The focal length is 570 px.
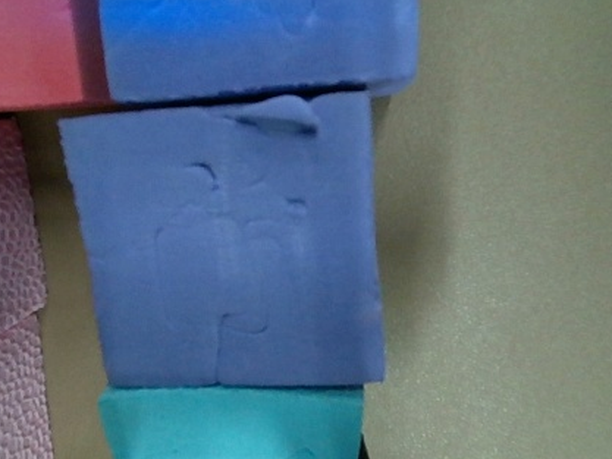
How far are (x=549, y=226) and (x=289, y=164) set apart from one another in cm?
9.7

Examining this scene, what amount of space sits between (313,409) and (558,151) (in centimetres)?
10.3

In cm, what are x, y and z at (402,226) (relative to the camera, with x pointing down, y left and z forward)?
(-0.1, -2.9, 17.2)

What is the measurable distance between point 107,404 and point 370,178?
0.073m

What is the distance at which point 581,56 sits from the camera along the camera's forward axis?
0.159 meters

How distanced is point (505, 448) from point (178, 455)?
0.374ft

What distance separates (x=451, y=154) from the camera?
0.547 feet

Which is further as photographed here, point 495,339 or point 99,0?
point 495,339

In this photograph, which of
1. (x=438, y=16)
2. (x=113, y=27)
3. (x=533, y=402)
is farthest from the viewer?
(x=533, y=402)

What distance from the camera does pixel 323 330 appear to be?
11.5 centimetres

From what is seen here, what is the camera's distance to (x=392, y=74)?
10.4cm

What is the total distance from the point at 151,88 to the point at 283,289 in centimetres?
4.6

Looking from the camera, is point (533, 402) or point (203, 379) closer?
point (203, 379)

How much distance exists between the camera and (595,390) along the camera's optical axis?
0.584ft

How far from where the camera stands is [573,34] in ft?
0.519

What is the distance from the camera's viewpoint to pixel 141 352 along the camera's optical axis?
0.387ft

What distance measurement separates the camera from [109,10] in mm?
105

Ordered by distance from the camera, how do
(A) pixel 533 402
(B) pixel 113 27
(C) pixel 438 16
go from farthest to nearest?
1. (A) pixel 533 402
2. (C) pixel 438 16
3. (B) pixel 113 27

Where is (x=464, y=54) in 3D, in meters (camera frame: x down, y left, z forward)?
(-0.048, -0.044, 0.161)

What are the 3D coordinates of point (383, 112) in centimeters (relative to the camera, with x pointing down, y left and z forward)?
(-3.4, -2.2, 16.6)

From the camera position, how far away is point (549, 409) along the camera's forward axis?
0.592 ft

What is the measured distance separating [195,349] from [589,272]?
0.396ft
